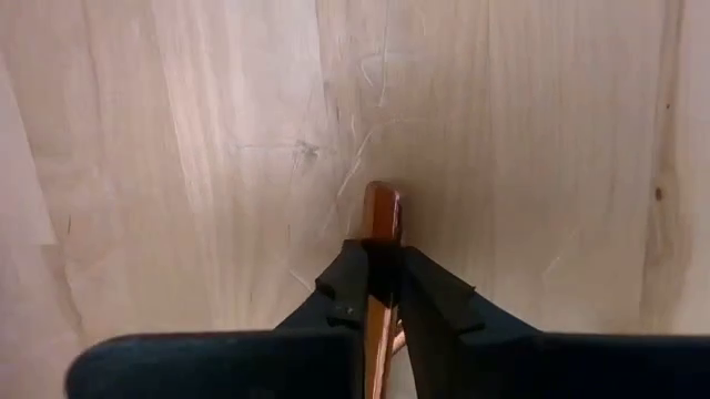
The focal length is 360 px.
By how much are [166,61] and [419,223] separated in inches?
3.69

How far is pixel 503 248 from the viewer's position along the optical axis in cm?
11.9

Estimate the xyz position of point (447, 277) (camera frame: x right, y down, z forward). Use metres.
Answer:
(0.020, 0.017, 0.081)

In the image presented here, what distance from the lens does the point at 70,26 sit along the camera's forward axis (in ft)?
0.353

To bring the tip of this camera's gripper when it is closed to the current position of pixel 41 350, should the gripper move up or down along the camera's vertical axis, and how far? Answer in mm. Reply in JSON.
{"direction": "down", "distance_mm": 35}

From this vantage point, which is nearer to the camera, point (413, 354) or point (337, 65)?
point (413, 354)

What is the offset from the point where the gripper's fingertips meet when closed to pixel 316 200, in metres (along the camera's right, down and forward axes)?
(-0.024, -0.020, 0.007)

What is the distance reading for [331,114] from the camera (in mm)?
111

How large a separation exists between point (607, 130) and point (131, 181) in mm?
153

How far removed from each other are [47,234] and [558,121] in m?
0.172

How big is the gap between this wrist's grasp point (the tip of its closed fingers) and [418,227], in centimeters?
1.7

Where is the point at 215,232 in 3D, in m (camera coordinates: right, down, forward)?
(-0.048, 0.010, 0.120)

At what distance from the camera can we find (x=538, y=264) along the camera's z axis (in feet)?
0.394

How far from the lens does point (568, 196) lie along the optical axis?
115 mm

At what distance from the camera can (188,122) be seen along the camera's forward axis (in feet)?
0.370

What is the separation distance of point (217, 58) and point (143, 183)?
0.047m

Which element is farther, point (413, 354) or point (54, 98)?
point (54, 98)

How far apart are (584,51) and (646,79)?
2.1 cm

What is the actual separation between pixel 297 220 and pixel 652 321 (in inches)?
5.02

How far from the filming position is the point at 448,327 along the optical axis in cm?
6.3

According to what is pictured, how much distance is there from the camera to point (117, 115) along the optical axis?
0.113 meters

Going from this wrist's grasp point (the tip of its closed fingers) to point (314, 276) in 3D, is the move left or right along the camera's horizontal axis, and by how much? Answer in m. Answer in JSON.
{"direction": "left", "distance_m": 0.025}

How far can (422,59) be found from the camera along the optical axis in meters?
0.108

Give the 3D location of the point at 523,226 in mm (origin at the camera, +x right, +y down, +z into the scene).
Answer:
(54, 8, 117)
